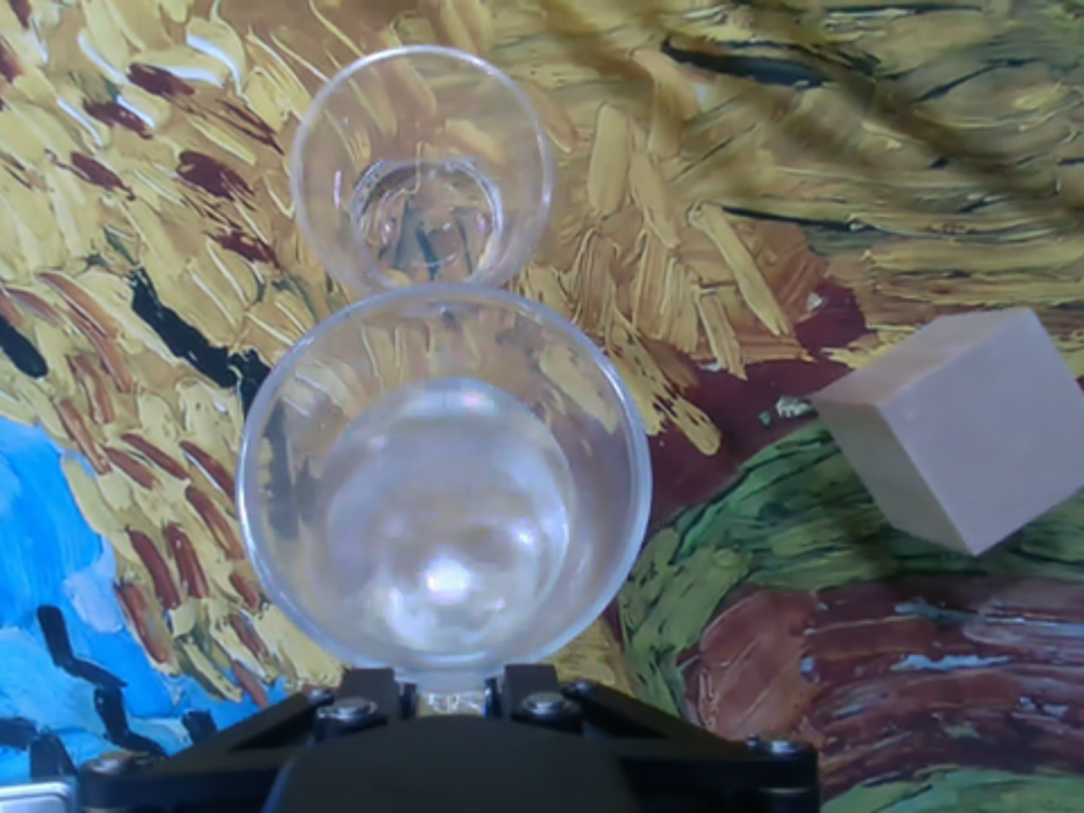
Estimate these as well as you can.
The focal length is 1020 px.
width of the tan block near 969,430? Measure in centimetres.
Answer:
Best guess: 7.9 centimetres.
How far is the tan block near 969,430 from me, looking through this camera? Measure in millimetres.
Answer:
Roughly 327 millimetres.
